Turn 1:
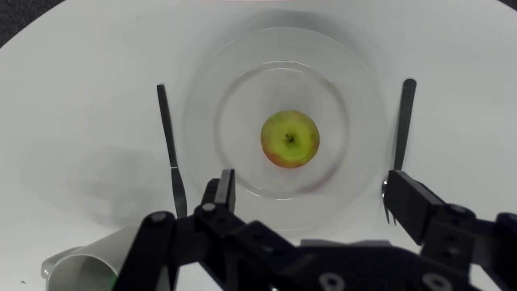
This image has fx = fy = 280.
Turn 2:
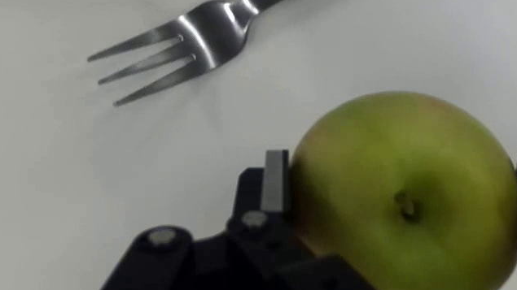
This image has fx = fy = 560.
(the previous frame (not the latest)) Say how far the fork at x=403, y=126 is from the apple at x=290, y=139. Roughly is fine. 17 centimetres.
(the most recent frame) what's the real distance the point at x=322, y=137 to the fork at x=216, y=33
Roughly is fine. 8 centimetres.
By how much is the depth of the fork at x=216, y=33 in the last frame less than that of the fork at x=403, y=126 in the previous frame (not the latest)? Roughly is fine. 14 centimetres.
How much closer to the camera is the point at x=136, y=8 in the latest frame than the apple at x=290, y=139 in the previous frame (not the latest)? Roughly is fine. 8 centimetres.
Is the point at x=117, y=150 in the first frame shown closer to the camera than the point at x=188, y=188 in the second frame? Nope.
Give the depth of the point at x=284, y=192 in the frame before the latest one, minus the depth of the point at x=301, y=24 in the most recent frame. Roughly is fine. 15 centimetres.
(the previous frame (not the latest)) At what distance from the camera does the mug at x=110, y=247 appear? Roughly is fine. 31 centimetres.
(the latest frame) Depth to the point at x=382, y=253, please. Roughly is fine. 14 centimetres.
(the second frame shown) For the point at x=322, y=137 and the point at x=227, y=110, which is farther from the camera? The point at x=227, y=110.
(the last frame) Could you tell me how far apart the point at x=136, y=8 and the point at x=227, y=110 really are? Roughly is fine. 5 centimetres.
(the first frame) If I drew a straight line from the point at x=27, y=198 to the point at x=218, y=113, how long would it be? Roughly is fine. 31 centimetres.
